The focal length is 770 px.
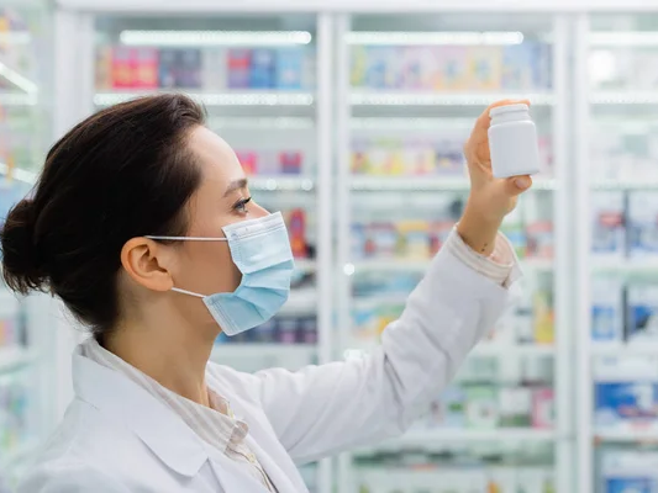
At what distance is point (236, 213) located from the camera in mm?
1176

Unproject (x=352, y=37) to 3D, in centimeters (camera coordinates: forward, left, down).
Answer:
(375, -11, -102)

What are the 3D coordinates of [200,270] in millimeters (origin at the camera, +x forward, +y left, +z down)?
(1164, 194, 36)

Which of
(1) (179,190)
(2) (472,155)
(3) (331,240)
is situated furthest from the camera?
(3) (331,240)

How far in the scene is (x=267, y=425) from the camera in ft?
4.18

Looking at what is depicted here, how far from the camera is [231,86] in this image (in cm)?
374

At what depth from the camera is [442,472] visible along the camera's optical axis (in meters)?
3.76

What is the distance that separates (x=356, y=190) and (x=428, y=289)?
2.56 metres

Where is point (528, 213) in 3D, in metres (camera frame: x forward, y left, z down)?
(3.81, -0.98, -0.16)

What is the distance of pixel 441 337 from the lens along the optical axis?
137 cm

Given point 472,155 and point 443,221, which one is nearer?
point 472,155

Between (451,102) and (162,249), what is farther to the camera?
(451,102)

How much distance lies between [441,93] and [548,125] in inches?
22.9

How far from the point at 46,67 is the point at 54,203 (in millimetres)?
2729

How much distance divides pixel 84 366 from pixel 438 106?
9.95 feet

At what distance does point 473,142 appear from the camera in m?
1.33

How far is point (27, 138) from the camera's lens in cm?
343

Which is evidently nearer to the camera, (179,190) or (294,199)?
(179,190)

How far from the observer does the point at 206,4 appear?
351cm

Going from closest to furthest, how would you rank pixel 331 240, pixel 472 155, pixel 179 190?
pixel 179 190
pixel 472 155
pixel 331 240

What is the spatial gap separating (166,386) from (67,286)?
0.21m

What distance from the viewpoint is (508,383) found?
3.87 m

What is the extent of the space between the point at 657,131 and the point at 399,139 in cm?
127
